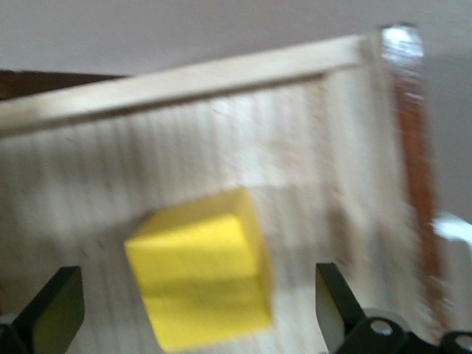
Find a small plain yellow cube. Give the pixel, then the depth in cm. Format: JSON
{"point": [201, 270], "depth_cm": 14.9}

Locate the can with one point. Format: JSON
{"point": null}

